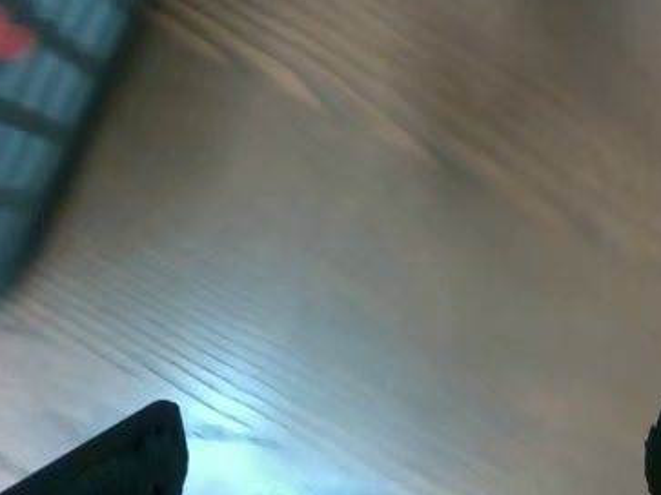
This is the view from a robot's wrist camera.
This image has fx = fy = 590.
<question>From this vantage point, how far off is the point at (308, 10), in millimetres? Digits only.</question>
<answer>345</answer>
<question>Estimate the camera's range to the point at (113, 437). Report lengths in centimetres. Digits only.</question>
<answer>8.6</answer>
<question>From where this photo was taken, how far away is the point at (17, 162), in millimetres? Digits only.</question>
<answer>292</answer>
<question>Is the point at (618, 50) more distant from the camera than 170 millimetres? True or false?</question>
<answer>true</answer>
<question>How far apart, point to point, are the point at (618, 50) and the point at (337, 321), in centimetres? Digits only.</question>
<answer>23.3</answer>
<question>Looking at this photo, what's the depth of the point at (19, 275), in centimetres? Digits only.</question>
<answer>35.1</answer>
